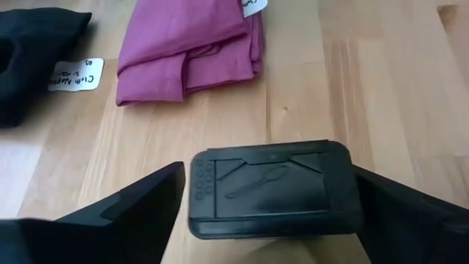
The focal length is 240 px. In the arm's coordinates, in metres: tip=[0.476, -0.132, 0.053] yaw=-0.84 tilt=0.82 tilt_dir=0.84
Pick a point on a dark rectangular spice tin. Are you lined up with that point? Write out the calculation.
Dark rectangular spice tin: pixel (272, 188)
Spot straight below the gripper: (258, 175)
Error right in the image: about 0.006 m
Error up in the image: about -0.013 m
Image right, in the arm's axes = (cos(yaw), sin(yaw)) = (cos(-0.84), sin(-0.84)) = (0.667, -0.745)
Image up, in the arm's axes = (-sin(yaw), cos(yaw)) = (0.745, 0.667)
Move = error right * image right + error up * image up = 0.006 * (0.667, -0.745) + (-0.013) * (0.745, 0.667) = (-0.006, -0.013) m
Goal = tip + move = (0.476, -0.132) + (-0.006, -0.013) = (0.470, -0.145) m
Distance to move = sqrt((-0.006)^2 + (-0.013)^2) = 0.014 m
Lined up (within 0.02 m)? 0.014 < 0.02, so yes
